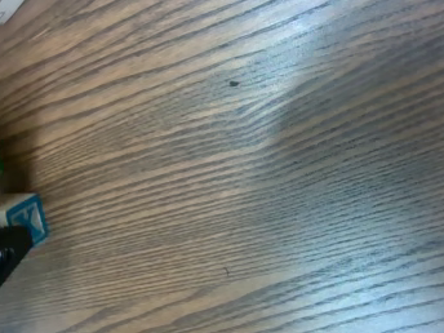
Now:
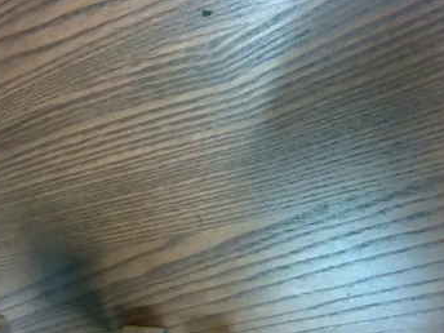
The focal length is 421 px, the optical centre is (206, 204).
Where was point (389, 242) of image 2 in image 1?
[412, 294]
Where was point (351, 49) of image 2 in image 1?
[370, 116]
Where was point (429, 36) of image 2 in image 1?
[443, 104]
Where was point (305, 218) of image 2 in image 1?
[329, 271]
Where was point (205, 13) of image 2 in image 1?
[233, 84]
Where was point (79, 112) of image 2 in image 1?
[114, 171]
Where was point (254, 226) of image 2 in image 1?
[280, 278]
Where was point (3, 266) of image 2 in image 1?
[36, 313]
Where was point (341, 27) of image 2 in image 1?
[360, 96]
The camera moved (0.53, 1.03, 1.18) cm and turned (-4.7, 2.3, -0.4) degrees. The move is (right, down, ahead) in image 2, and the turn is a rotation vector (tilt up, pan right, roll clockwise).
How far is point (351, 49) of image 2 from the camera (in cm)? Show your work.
In image 1: (370, 116)
Lens distortion: small
With the camera's turn undone = (370, 116) rotated by (4.7, -2.3, 0.4) degrees = (355, 82)
Shift in y = 82 - 49 = 33 px
Pixels from centre = 82 - 204 = -122 px
Depth = (focal length × move down - pixels from centre × move ahead) / shift = (421 × 1.03 - (-122) × 1.18) / 33 = (433.63 - (-143.96)) / 33 = 577.59 / 33 = 17.5 cm
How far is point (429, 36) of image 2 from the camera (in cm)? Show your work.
In image 1: (443, 104)
Lens distortion: small
With the camera's turn undone = (443, 104) rotated by (4.7, -2.3, 0.4) degrees = (427, 71)
Shift in y = 71 - 36 = 35 px
Pixels from centre = 71 - 204 = -133 px
Depth = (focal length × move down - pixels from centre × move ahead) / shift = (421 × 1.03 - (-133) × 1.18) / 35 = (433.63 - (-156.94)) / 35 = 590.57 / 35 = 16.9 cm
